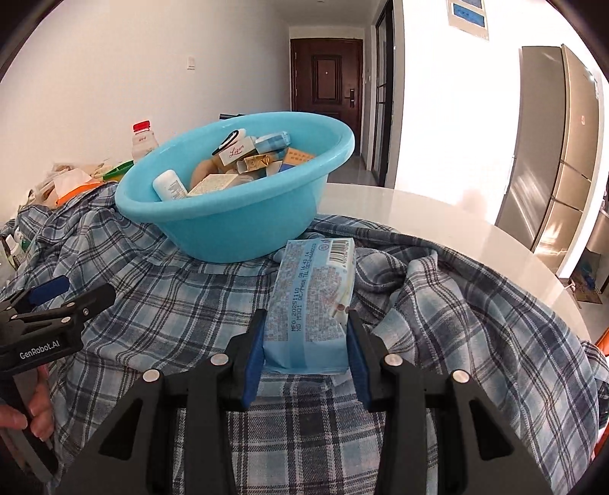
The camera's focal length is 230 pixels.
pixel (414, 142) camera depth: 1.259 metres
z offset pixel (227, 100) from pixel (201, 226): 1.266 metres
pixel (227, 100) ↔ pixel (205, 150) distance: 1.560 metres
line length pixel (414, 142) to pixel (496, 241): 1.232 metres
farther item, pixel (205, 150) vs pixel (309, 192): pixel (205, 150)
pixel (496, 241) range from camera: 0.316 metres
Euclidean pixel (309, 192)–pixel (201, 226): 0.107 metres
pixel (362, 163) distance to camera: 3.470 metres
